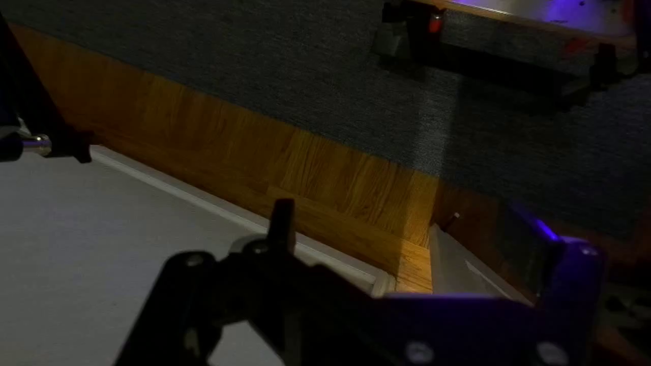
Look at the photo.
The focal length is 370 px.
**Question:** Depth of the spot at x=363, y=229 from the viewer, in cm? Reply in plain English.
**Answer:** The estimated depth of the spot at x=363, y=229 from the camera is 138.8 cm.

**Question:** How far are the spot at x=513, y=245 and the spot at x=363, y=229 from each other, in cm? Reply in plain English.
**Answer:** A string stretched from the spot at x=513, y=245 to the spot at x=363, y=229 would measure 125.2 cm.

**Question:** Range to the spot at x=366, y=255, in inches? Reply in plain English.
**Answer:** The estimated depth of the spot at x=366, y=255 from the camera is 54.8 in.

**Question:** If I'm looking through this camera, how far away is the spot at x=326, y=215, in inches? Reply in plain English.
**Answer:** The range from the camera to the spot at x=326, y=215 is 55.8 in.

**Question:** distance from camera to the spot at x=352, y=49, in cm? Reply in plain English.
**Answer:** Looking through the camera, the spot at x=352, y=49 is about 131.8 cm away.

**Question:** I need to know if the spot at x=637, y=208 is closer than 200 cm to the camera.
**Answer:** yep

